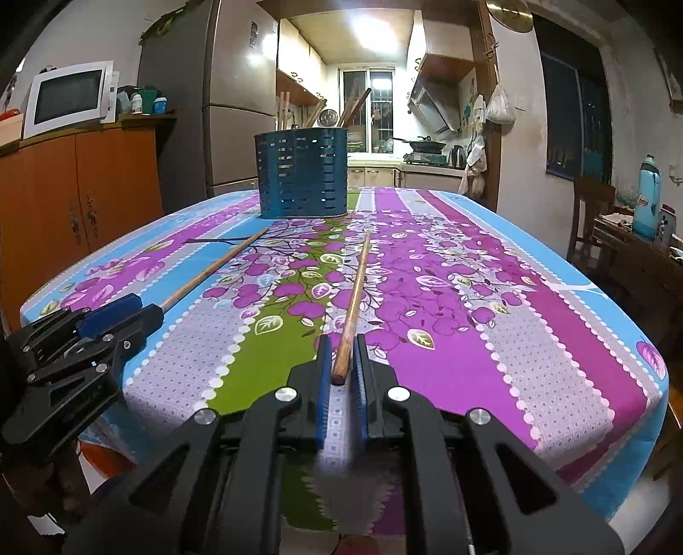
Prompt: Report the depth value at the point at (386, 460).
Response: Maybe 7.9 centimeters.

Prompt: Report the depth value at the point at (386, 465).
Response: Maybe 7.7 centimeters.

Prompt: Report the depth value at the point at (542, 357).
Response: Maybe 11.5 centimeters.

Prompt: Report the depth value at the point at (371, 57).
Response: Maybe 247.9 centimeters.

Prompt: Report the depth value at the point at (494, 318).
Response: Maybe 15.4 centimeters.

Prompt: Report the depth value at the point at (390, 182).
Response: Maybe 297.7 centimeters.

